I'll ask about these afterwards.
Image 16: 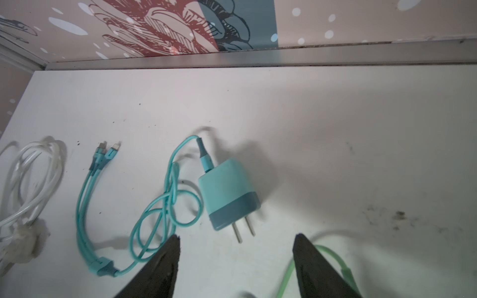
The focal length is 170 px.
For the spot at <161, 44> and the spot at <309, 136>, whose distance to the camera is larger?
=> spot at <161, 44>
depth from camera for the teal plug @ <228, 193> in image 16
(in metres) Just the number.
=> 0.136
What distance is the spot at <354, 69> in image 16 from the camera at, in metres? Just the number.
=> 0.155
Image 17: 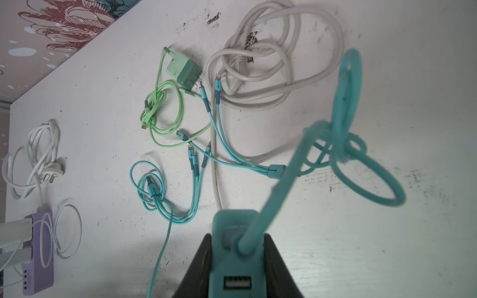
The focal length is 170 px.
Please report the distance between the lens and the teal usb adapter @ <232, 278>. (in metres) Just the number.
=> 0.069
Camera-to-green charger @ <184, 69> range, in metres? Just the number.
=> 0.267
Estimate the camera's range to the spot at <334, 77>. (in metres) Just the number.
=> 0.211
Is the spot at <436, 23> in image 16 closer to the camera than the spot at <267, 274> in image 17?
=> Nope
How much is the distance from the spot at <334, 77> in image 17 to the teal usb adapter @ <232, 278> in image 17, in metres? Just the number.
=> 0.231
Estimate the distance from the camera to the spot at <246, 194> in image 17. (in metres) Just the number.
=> 0.237
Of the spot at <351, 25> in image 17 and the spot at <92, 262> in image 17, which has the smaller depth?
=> spot at <351, 25> in image 17
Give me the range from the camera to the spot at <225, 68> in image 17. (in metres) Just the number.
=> 0.243
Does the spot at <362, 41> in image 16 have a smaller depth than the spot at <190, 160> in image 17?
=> Yep
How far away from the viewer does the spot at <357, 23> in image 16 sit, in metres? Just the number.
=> 0.166
